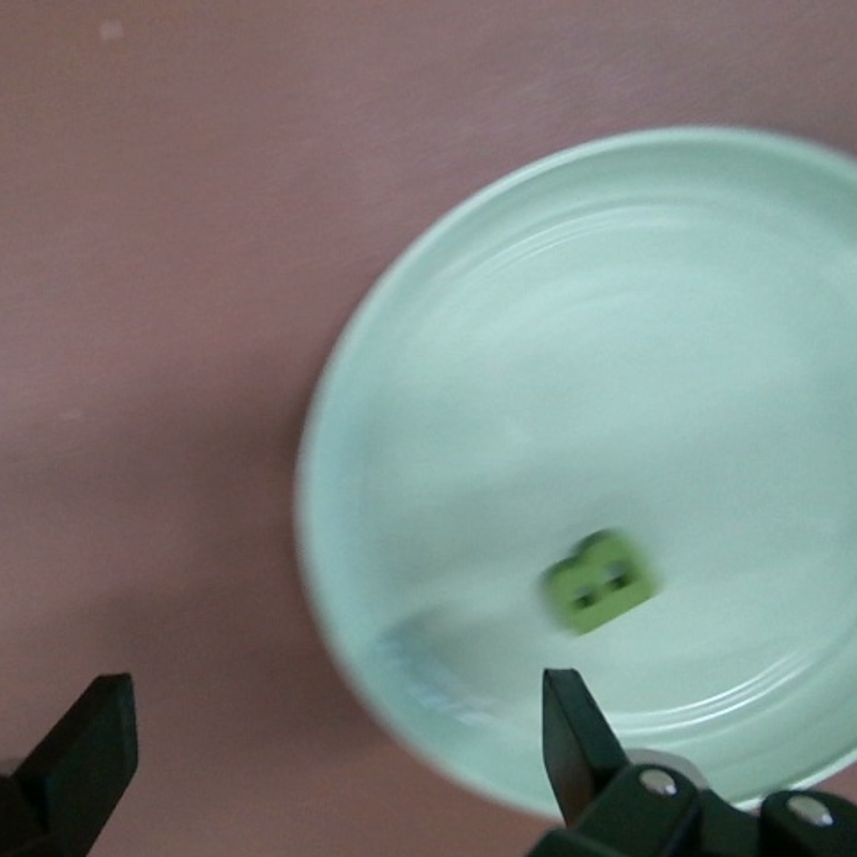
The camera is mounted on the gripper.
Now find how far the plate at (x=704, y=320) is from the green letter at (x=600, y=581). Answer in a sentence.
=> Going straight from the green letter to the plate covers 8.3 centimeters.
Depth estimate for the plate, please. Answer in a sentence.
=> The camera sees the plate at a depth of 20.1 centimeters.
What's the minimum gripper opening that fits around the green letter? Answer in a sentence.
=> Measured across, the green letter comes to 3.3 centimeters.
